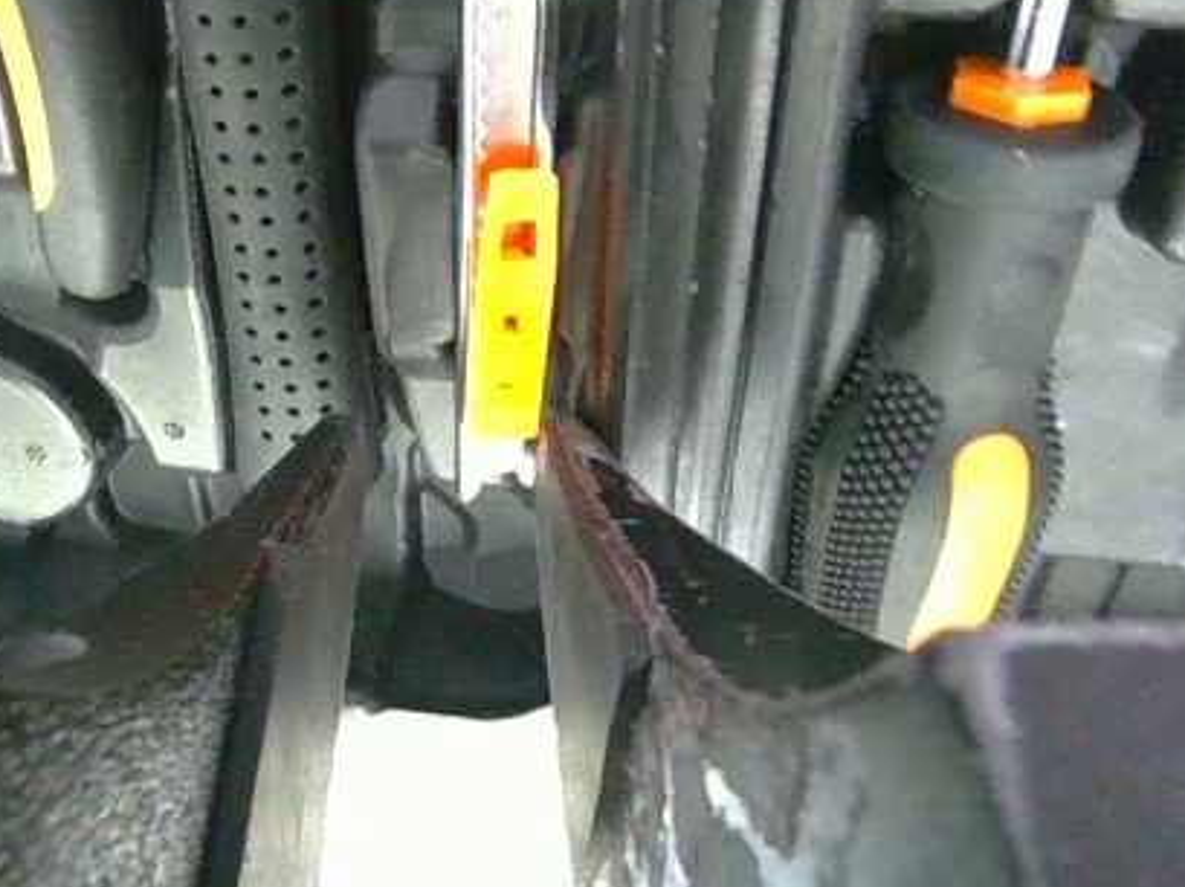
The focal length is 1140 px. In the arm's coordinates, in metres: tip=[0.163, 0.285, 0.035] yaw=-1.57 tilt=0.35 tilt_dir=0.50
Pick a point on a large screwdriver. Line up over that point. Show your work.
Large screwdriver: pixel (928, 473)
Spot straight below the gripper: (448, 438)
Gap right in the picture ≈ 0.059 m
Gap up in the picture ≈ 0.005 m (measured in the arm's xy plane; from this camera angle, the point appears below the landing spot)
Picture right, in the arm's axes = (cos(yaw), sin(yaw)) = (cos(-1.57), sin(-1.57)) = (0.001, -1.000)
Picture up, in the arm's axes = (-sin(yaw), cos(yaw)) = (1.000, 0.001)
Move = gap right · picture right + gap up · picture up = 0.059 · (0.001, -1.000) + 0.005 · (1.000, 0.001) = (0.005, -0.059) m
Goal = tip + move = (0.163, 0.285) + (0.005, -0.059) = (0.168, 0.226) m
Length of the move = √(0.005² + (-0.059)²) = 0.059 m
Lined up before moving (within 0.02 m)? 0.059 ≥ 0.02, so no
